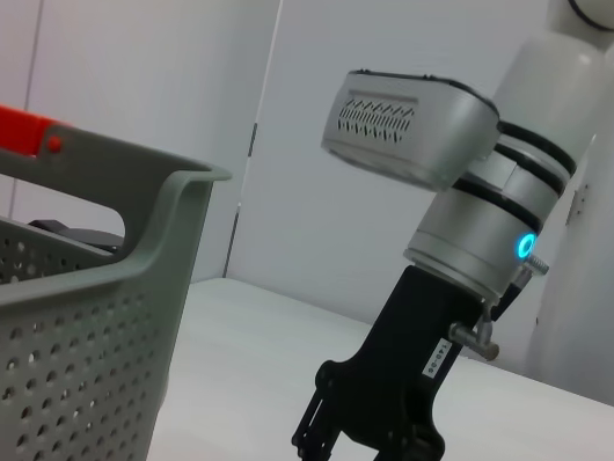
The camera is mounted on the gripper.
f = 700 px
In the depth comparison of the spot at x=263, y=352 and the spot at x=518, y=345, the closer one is the spot at x=263, y=352.
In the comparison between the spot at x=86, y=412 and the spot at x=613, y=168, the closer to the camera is the spot at x=86, y=412.
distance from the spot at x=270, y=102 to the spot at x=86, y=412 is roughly 67.7 centimeters
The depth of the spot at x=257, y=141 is 91.6 centimeters.
